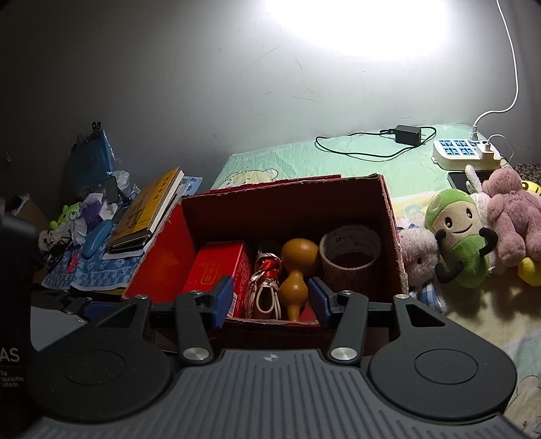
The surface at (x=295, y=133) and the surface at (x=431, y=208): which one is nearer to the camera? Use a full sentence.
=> Of the two, the surface at (x=295, y=133) and the surface at (x=431, y=208), the one nearest the camera is the surface at (x=431, y=208).
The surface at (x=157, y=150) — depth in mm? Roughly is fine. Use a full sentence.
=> From where the picture was taken, the surface at (x=157, y=150) is about 715 mm away.
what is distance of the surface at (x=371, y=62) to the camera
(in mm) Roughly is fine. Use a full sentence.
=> The surface at (x=371, y=62) is at a depth of 498 mm.
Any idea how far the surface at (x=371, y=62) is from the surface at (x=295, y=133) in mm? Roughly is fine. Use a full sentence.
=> The surface at (x=295, y=133) lies at a distance from the surface at (x=371, y=62) of about 279 mm.
